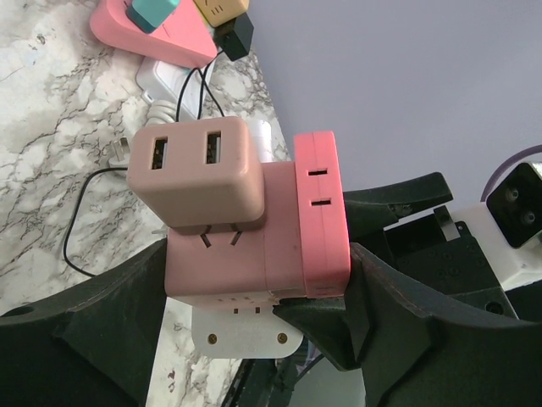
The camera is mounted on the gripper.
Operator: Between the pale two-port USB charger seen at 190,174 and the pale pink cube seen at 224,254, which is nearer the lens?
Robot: pale two-port USB charger
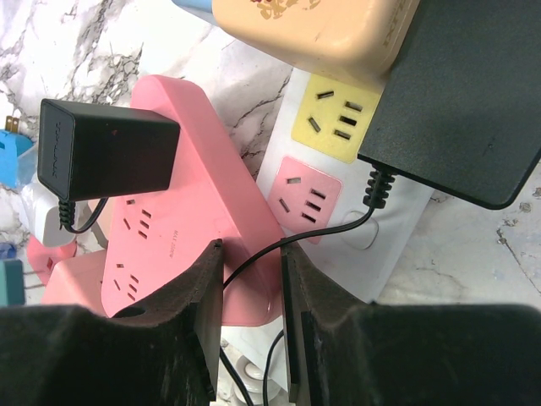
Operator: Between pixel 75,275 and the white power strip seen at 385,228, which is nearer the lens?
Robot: white power strip seen at 385,228
